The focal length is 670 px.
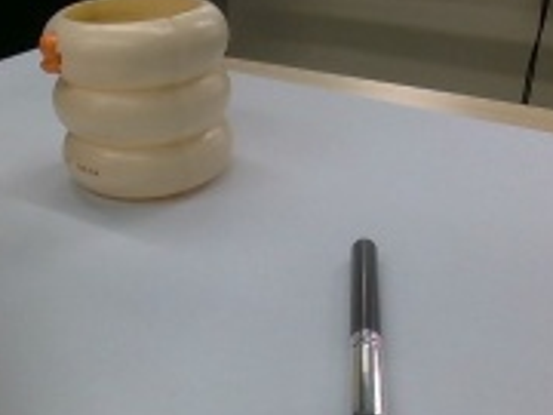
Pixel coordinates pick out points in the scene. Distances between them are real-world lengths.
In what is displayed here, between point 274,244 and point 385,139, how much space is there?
0.480 feet

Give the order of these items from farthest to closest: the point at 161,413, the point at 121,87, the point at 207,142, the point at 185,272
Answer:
the point at 207,142
the point at 121,87
the point at 185,272
the point at 161,413

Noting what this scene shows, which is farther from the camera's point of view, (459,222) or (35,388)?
(459,222)

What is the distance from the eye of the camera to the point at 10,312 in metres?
0.289

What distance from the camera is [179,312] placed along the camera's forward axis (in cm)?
28.6

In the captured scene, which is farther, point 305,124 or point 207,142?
point 305,124

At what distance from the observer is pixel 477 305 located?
0.932 ft

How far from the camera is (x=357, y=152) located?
1.413 feet

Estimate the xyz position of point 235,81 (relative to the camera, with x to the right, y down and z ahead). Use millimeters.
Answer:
(-36, -105, 568)

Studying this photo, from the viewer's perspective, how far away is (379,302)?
0.916 ft

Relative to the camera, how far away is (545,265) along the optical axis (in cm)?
30.9

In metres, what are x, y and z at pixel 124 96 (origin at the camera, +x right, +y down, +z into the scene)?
(-0.079, -0.057, 0.347)

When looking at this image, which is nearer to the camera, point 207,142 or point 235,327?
point 235,327

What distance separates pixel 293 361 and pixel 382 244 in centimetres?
9.7

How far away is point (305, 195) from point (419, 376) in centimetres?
15.5

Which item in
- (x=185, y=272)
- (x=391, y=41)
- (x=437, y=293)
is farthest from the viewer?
(x=391, y=41)

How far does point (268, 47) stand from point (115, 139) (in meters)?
1.533

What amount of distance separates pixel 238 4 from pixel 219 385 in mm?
1709

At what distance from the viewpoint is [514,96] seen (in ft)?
5.016

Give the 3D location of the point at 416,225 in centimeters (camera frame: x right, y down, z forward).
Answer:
(7.1, 1.0, 34.5)

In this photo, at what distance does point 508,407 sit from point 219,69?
0.238m

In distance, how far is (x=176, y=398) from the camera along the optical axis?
240 millimetres

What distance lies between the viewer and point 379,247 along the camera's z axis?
1.076 ft
